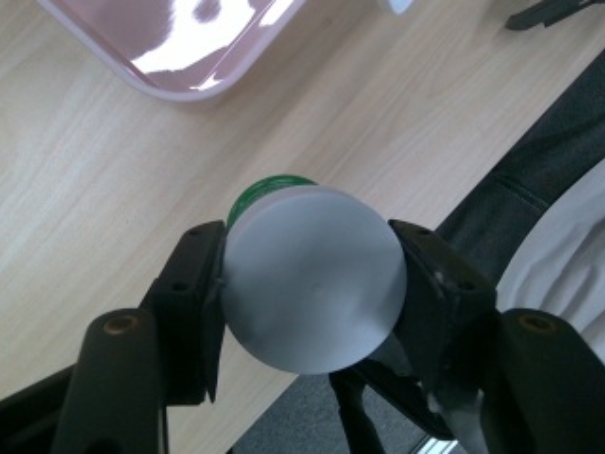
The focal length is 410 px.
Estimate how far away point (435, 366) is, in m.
0.075
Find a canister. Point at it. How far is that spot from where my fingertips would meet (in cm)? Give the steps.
Where the fingertips would meet: pixel (301, 254), depth ≈ 11.4 cm
Canister: pixel (311, 288), depth ≈ 8.4 cm
Ahead = object depth - fingertip depth = 8.4 - 11.4 = -3.0 cm
Right of the fingertips ≈ -0.1 cm
Down from the fingertips ≈ 0.5 cm
Distance = √(ahead² + right² + down²) = √((-3.0)² + (-0.1)² + 0.5²) = 3.0 cm
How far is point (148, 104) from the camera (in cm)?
24.1
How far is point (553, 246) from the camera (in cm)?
35.6
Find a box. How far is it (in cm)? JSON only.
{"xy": [176, 48], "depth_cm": 23.7}
